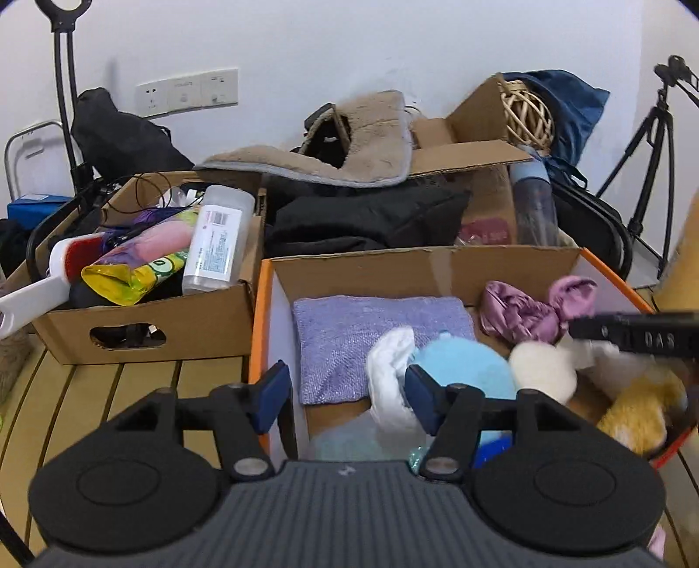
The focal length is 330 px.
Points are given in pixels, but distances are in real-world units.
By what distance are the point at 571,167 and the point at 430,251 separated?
63.1 cm

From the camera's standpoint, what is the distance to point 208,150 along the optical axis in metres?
0.663

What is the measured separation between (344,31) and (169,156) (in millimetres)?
462

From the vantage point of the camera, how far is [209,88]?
1.893 ft

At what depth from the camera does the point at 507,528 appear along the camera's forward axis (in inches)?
1.46

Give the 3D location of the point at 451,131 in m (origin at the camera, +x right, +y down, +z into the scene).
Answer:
(0.215, -0.335, 0.600)

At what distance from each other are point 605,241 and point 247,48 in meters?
0.762

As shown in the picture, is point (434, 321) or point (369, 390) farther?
point (434, 321)

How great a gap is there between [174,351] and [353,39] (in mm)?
712

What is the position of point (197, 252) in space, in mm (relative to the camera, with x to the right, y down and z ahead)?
(-104, -28, 208)

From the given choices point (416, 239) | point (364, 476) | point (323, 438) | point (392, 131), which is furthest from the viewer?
point (392, 131)

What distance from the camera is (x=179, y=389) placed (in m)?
0.217

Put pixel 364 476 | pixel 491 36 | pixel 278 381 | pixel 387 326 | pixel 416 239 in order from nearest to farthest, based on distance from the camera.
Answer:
1. pixel 364 476
2. pixel 278 381
3. pixel 387 326
4. pixel 416 239
5. pixel 491 36

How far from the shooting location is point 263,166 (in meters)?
0.351

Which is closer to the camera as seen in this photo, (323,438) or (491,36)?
(323,438)

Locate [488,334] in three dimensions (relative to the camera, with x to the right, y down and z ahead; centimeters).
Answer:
(12.2, 3.6, 26.5)

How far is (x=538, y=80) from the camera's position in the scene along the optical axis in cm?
56.1

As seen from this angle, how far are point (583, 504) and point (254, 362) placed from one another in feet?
0.486

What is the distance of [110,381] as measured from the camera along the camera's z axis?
0.694 feet

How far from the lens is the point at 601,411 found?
195 mm

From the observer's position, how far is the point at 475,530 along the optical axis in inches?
1.51

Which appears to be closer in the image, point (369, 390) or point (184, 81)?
point (369, 390)

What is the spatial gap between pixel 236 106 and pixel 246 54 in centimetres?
12.6
